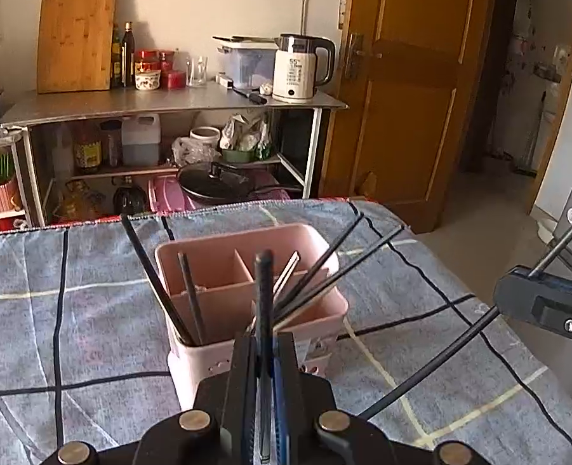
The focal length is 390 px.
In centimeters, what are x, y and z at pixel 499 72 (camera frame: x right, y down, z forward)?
(183.7, -136.9, 278.4)

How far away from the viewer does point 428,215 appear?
2064 mm

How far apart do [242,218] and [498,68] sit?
3154mm

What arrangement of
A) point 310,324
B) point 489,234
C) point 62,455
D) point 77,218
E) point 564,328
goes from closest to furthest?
point 62,455, point 564,328, point 310,324, point 77,218, point 489,234

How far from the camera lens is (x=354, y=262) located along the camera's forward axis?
14.23 inches

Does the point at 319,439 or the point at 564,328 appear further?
the point at 564,328

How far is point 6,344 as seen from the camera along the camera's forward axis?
0.346m

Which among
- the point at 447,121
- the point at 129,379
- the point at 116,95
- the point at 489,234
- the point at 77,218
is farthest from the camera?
the point at 489,234

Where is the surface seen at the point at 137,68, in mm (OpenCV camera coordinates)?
(-585, -659, 1384)

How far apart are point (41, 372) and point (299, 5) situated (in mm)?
1723

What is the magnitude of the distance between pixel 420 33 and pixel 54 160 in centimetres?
159.9

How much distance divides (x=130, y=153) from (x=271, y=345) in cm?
154.5

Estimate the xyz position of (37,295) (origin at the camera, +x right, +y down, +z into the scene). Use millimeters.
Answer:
(-319, 80, 424)

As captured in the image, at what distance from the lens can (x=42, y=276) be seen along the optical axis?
1.498 ft

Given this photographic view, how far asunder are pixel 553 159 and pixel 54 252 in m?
3.023

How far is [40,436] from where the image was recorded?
0.271 metres

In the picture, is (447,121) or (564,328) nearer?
(564,328)

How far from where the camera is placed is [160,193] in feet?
4.855

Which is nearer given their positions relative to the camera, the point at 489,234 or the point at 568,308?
the point at 568,308

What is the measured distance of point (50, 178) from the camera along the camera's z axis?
1.333m

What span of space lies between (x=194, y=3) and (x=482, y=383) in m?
1.614

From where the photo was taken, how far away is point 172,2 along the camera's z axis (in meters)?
1.348

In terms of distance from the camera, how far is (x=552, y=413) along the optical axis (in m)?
0.348
